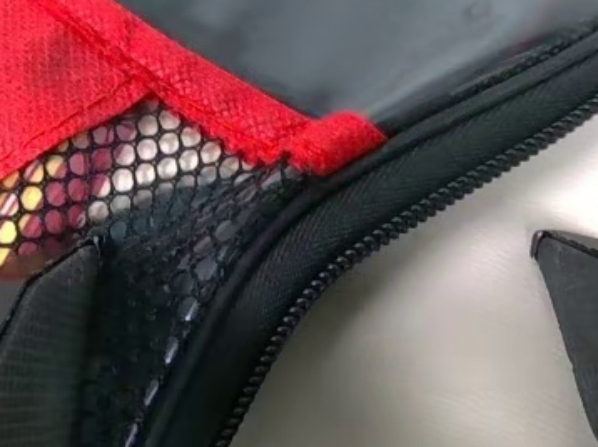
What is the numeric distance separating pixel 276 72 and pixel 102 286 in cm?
4.2

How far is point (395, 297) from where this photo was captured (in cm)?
10.8

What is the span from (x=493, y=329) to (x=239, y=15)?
0.065 meters

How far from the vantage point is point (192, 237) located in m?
0.093

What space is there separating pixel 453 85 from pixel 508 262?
3.1 centimetres

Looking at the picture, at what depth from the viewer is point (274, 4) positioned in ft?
0.356

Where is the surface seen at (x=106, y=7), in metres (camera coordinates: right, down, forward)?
(-0.032, -0.036, 0.108)

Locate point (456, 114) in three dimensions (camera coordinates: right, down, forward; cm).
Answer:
(2.2, -1.6, 9.5)

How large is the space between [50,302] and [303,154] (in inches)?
1.50

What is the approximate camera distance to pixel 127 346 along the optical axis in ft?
0.289

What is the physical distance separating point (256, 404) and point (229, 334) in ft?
0.065

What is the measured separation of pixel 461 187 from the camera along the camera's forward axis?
3.87 inches

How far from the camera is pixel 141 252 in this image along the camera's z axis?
9.4cm

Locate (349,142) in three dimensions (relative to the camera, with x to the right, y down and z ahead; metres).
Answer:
(0.007, -0.011, 0.090)

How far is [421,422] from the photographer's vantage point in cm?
10.1

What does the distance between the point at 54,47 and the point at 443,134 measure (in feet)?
0.213

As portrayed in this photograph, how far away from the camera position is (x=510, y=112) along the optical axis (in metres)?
0.099

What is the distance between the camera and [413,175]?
93mm
